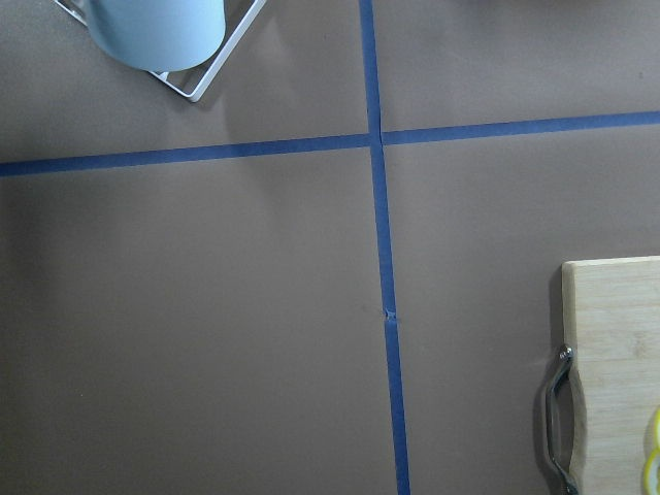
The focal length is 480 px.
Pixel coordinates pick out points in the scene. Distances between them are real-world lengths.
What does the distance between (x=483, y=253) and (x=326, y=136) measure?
0.485 feet

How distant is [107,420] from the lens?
0.36 metres

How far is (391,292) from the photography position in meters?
0.36

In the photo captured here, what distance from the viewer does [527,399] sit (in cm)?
36.8

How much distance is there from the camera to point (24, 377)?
36.1cm

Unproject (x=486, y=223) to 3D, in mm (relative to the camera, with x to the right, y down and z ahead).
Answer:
(118, -21, 364)

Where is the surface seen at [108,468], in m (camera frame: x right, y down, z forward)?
(-0.169, 0.166, 0.364)

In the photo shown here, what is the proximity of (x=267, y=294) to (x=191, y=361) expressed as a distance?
0.08 m

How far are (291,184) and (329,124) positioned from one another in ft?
0.17

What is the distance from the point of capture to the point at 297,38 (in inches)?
14.08

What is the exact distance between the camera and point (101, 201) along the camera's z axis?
1.176ft

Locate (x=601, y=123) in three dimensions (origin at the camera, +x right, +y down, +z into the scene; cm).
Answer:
(20.6, -9.7, 36.3)

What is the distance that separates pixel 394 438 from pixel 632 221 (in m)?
0.25

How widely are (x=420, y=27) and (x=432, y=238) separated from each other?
0.16 m

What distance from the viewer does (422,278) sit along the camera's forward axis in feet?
1.20

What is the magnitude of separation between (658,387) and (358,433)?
225 mm

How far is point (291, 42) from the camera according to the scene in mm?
358

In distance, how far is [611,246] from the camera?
1.199 feet
